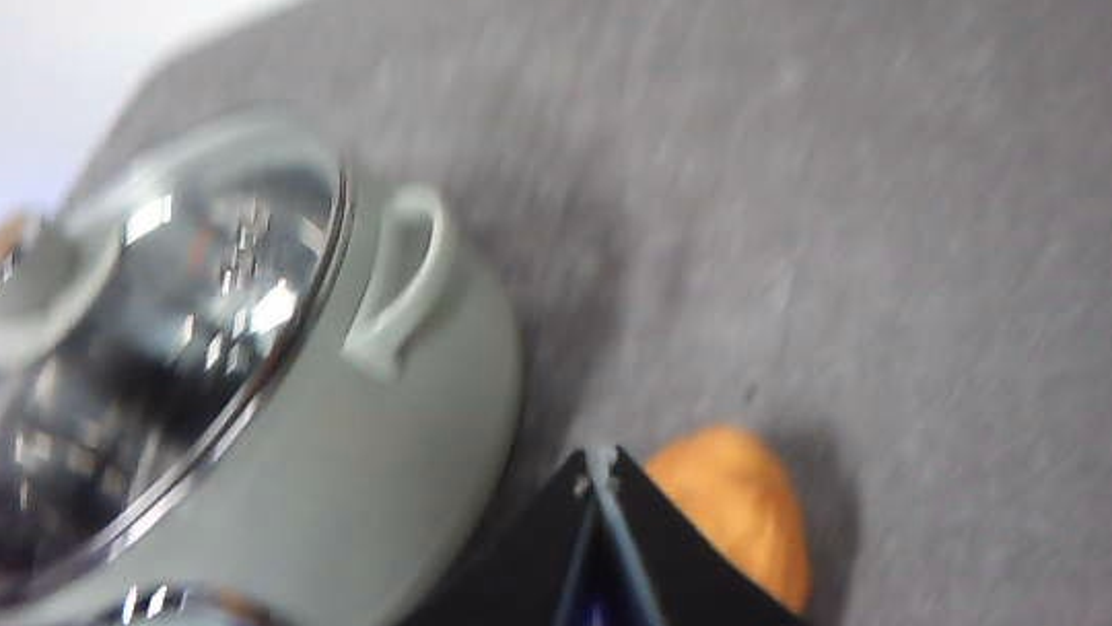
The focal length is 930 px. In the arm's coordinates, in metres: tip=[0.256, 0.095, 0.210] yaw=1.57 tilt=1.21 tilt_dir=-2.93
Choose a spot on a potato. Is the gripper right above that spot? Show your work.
Potato: at (738, 513)
Where the gripper would land: below the image
Offset right in the image: about -0.027 m
Offset up in the image: about 0.081 m
Image right, in the arm's axes = (cos(yaw), sin(yaw)) = (cos(1.57), sin(1.57)) = (0.001, 1.000)
Image up, in the arm's axes = (-sin(yaw), cos(yaw)) = (-1.000, 0.001)
Move = offset right * image right + offset up * image up = -0.027 * (0.001, 1.000) + 0.081 * (-1.000, 0.001) = (-0.081, -0.027) m
Goal = tip + move = (0.256, 0.095) + (-0.081, -0.027) = (0.175, 0.068) m
Distance to move = sqrt((-0.081)^2 + (-0.027)^2) = 0.085 m
Lined up (within 0.02 m)? 0.085 >= 0.02, so no
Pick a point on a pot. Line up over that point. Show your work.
Pot: at (338, 423)
Where the gripper would land: below the image
Offset right in the image: about -0.150 m
Offset up in the image: about 0.121 m
Image right, in the arm's axes = (cos(yaw), sin(yaw)) = (cos(1.57), sin(1.57)) = (0.001, 1.000)
Image up, in the arm's axes = (-sin(yaw), cos(yaw)) = (-1.000, 0.001)
Move = offset right * image right + offset up * image up = -0.150 * (0.001, 1.000) + 0.121 * (-1.000, 0.001) = (-0.121, -0.150) m
Goal = tip + move = (0.256, 0.095) + (-0.121, -0.150) = (0.135, -0.055) m
Distance to move = sqrt((-0.121)^2 + (-0.150)^2) = 0.193 m
Lined up to begin with (within 0.02 m)? 0.193 >= 0.02, so no
